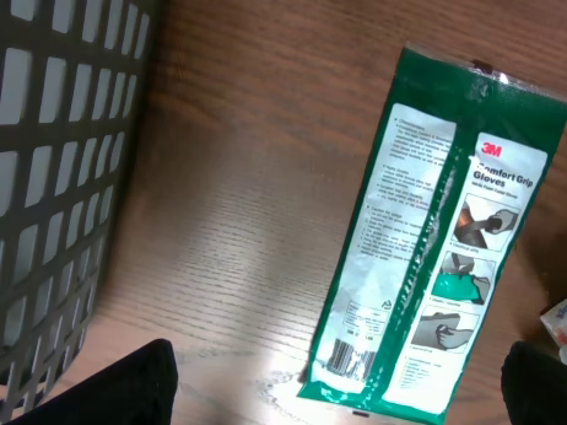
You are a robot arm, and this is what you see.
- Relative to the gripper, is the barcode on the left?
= no
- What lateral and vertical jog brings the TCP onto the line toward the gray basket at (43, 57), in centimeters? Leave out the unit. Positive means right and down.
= -10.9, -6.2
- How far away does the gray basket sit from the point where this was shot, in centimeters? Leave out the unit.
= 14.7
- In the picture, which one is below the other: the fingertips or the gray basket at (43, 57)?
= the fingertips
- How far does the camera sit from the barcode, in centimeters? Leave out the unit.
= 34.2
